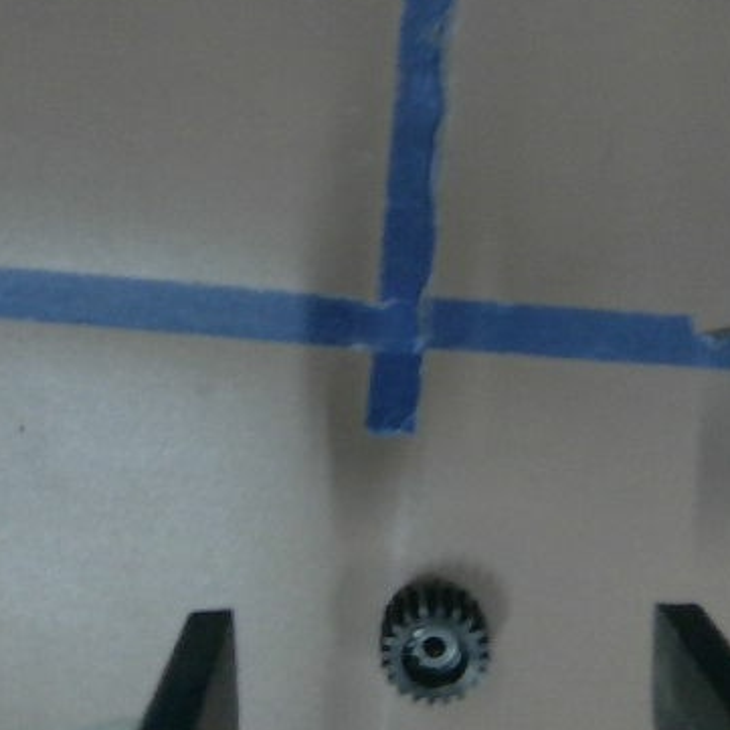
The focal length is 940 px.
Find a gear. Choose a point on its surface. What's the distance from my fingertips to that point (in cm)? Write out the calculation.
Where the fingertips would meet: pixel (441, 648), depth ≈ 16.0 cm
Gear: pixel (433, 623), depth ≈ 18.4 cm
Forward = object depth - fingertip depth = 18.4 - 16.0 = 2.4 cm
Right of the fingertips ≈ 0.0 cm
Down from the fingertips ≈ 0.4 cm
Total distance = √(forward² + right² + down²) = √(2.4² + 0.0² + 0.4²) = 2.4 cm
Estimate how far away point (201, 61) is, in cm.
16.9
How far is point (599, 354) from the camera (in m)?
0.179
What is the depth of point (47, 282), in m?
0.178
